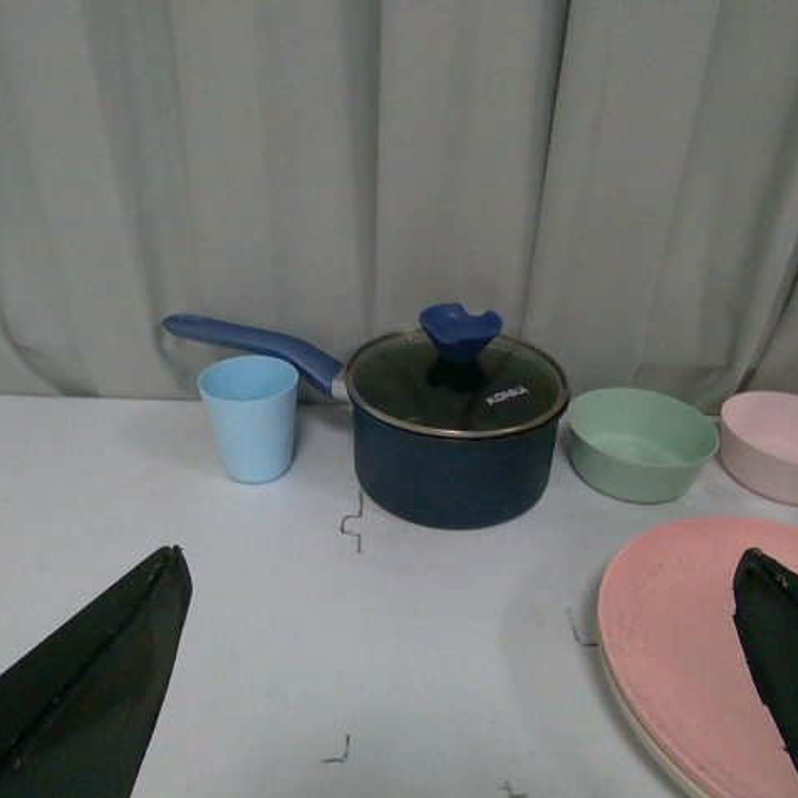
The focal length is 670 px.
In a 1x2 grid whose cells are indexed by increasing x, which cell contains the blue cup, column 0 or column 1? Answer: Column 0.
To centre the blue cup in a zoomed-in view, which direction should the image itself be dragged, right or left? Answer: Right.
